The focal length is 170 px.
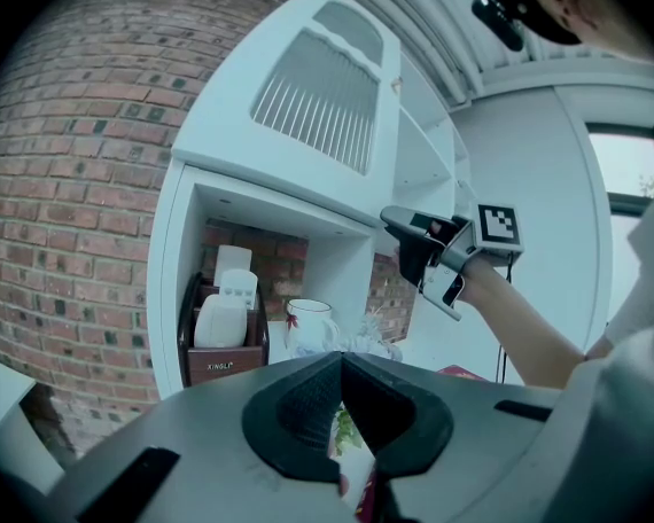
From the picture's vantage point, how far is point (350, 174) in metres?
0.227

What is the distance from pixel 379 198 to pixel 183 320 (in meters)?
0.309

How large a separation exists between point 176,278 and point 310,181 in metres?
0.177

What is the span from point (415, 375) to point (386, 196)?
261 millimetres

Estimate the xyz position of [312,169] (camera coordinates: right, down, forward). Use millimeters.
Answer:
(-18, -112, 197)

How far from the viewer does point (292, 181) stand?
18.4cm

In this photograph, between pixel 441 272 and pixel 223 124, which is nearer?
pixel 223 124

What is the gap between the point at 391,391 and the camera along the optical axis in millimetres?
60

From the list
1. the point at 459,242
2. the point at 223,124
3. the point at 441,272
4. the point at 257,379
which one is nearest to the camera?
the point at 257,379

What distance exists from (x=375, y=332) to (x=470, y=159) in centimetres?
140.6

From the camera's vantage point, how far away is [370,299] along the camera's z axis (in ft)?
2.474

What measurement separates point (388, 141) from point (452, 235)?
196mm

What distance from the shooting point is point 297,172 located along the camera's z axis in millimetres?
187

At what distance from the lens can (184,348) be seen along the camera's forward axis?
144 mm

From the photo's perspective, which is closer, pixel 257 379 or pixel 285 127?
pixel 257 379

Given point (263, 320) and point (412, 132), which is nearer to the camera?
point (263, 320)

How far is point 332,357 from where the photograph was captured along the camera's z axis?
0.311ft

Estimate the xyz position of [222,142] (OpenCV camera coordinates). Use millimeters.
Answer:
(-103, -116, 138)

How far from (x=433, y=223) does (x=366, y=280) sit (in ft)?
0.456

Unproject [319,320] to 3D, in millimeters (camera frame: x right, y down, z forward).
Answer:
(-12, 94, 265)

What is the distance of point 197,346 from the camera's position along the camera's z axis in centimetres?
15.6

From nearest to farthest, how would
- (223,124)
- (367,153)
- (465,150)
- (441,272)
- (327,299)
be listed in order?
(223,124) < (441,272) < (367,153) < (327,299) < (465,150)

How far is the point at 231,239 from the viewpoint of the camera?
1.410 feet
